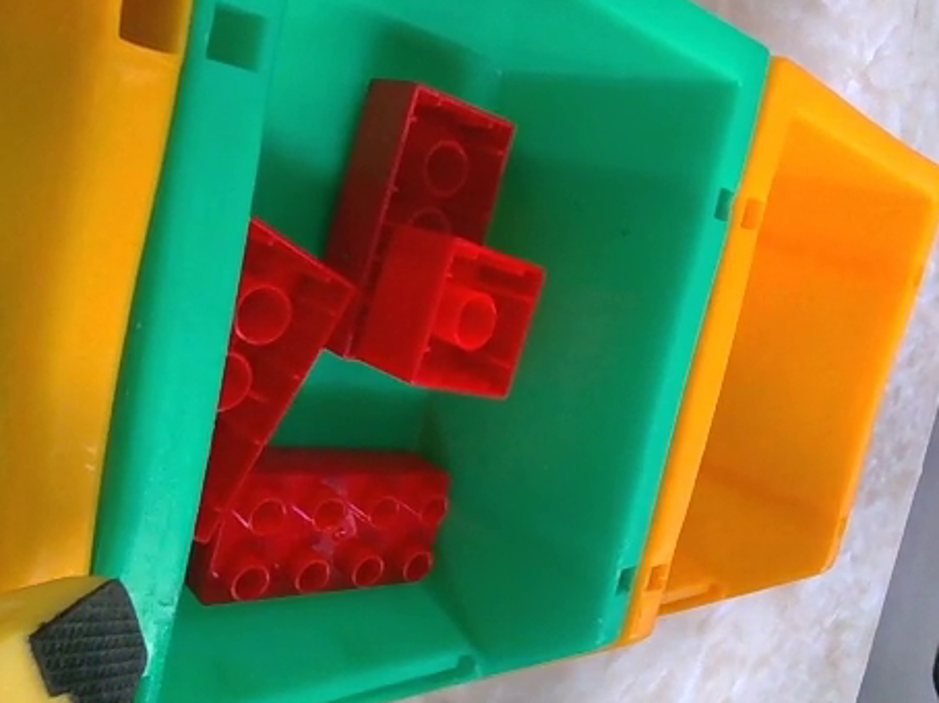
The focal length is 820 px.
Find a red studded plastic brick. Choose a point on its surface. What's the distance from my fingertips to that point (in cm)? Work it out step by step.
Where the fingertips would meet: pixel (535, 624), depth: about 9.4 cm
Red studded plastic brick: pixel (451, 304), depth: about 17.4 cm
Forward = object depth - fingertip depth = 17.4 - 9.4 = 8.0 cm
Right of the fingertips: about -1.7 cm
Down from the fingertips: about -3.9 cm
Straight-line distance = sqrt(forward^2 + right^2 + down^2) = sqrt(8.0^2 + (-1.7)^2 + (-3.9)^2) = 9.1 cm
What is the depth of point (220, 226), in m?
0.103
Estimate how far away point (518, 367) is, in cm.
20.8
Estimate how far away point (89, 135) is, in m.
0.092
